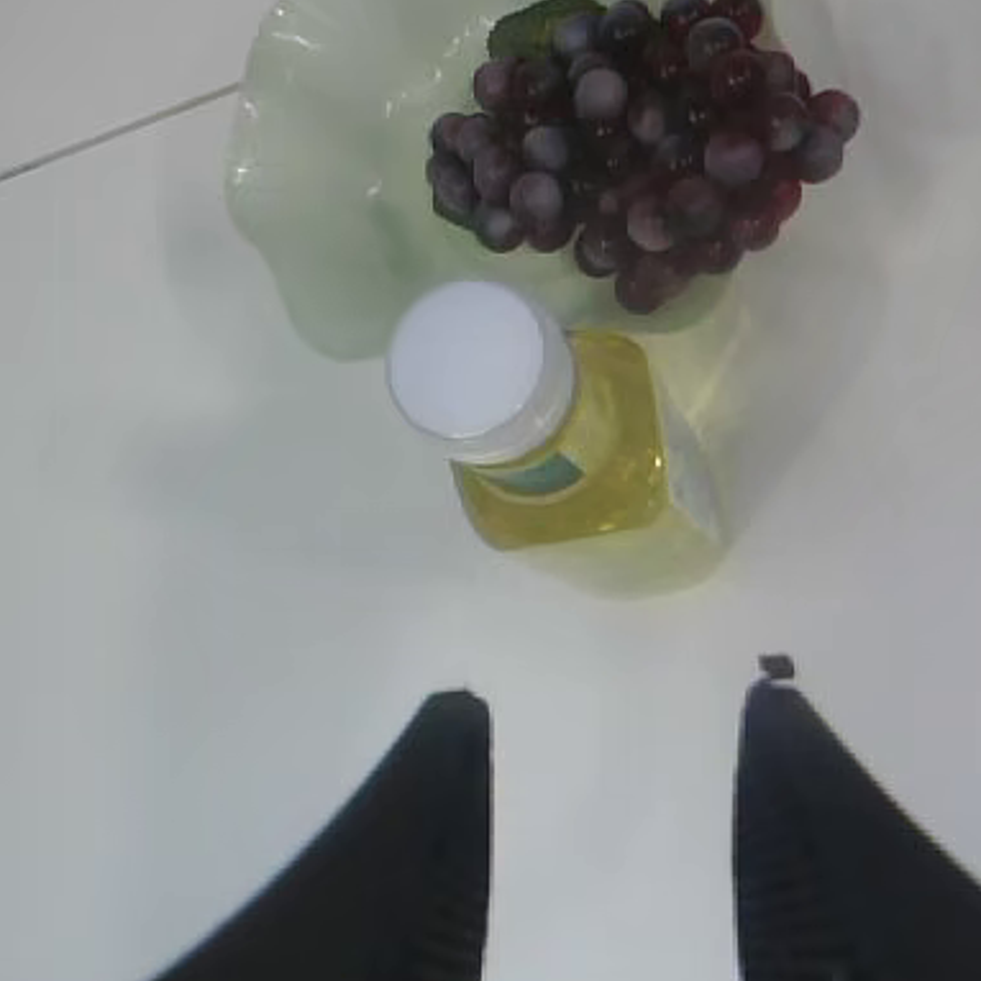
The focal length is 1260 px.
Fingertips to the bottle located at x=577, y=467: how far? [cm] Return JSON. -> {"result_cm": 21}
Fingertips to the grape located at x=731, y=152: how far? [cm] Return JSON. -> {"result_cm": 30}
